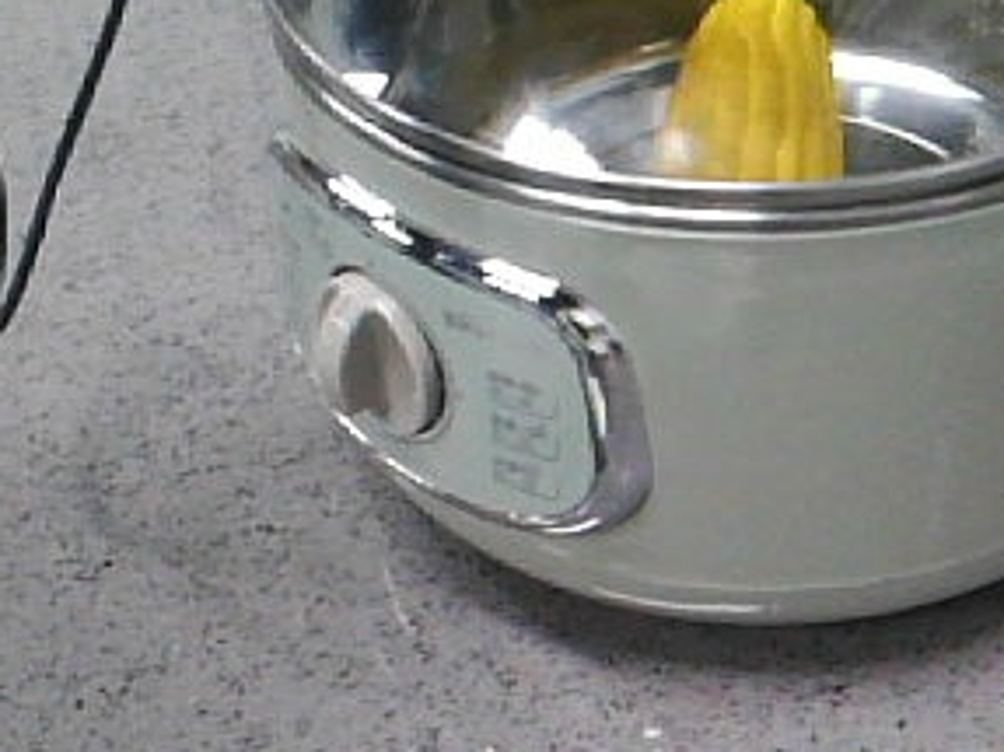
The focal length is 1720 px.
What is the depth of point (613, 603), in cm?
41.3
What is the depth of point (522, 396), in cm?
36.0
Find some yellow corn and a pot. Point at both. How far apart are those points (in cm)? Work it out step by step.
Yellow corn: pixel (757, 96), depth ≈ 43.4 cm
Pot: pixel (855, 393), depth ≈ 35.5 cm
Gap in the image plane ≈ 8.1 cm
Depth gap = 43.4 - 35.5 = 7.9 cm
Straight-line distance = √(gap in the image plane² + depth gap²) = √(8.1² + 7.9²) = 11.3 cm
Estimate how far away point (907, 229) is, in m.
0.330
